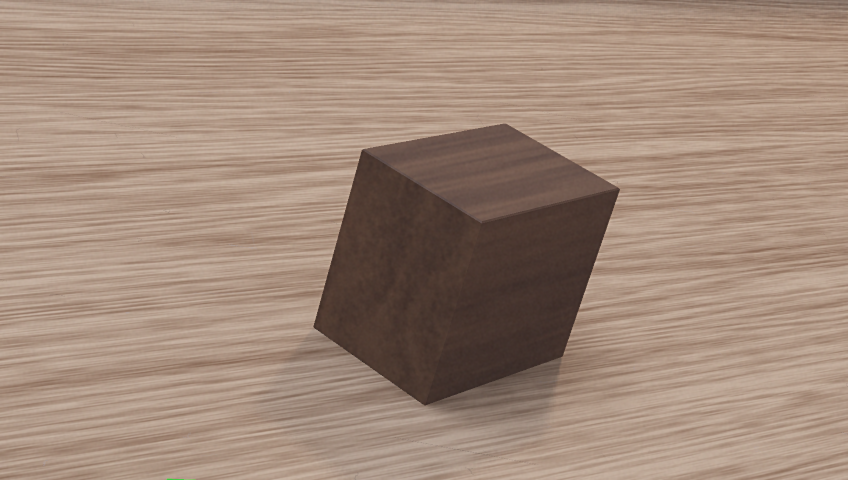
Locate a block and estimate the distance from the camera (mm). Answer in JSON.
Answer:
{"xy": [462, 258], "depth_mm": 568}

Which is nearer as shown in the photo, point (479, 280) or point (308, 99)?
point (479, 280)

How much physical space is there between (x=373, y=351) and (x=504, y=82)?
0.328 metres

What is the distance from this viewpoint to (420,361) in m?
0.587

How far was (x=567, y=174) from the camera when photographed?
2.023 ft

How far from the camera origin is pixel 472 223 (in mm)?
563

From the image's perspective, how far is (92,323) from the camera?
1.903ft

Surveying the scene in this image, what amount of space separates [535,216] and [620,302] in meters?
0.130

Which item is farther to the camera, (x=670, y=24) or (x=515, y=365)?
(x=670, y=24)

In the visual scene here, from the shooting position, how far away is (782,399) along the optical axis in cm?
66.4

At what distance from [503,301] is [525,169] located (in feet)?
0.157

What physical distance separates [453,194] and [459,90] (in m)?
0.305

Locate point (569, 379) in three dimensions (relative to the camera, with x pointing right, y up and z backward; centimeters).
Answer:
(5.2, -4.9, -63.3)

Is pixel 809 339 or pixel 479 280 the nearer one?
pixel 479 280

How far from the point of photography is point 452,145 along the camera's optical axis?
61.2cm

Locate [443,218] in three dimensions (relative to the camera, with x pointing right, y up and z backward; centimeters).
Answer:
(0.6, 0.7, -57.1)

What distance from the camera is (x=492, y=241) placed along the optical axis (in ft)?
1.873

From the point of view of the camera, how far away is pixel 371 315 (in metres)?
0.598
